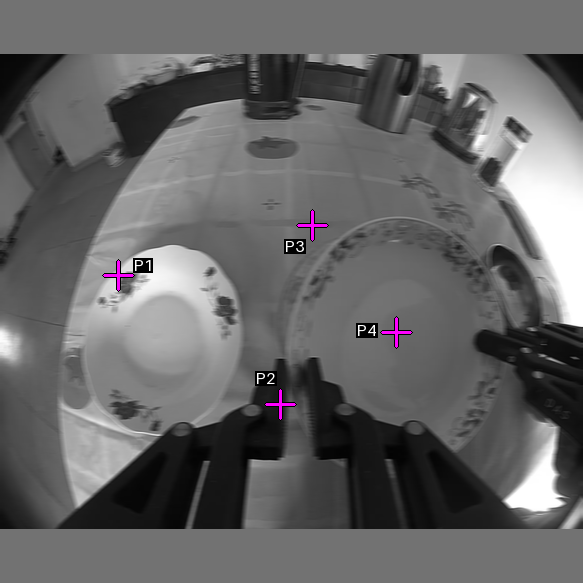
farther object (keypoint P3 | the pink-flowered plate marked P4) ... Keypoint P3.
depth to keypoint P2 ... 8.1 centimetres.
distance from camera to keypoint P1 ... 19.4 centimetres.
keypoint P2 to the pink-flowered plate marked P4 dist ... 10.3 centimetres.
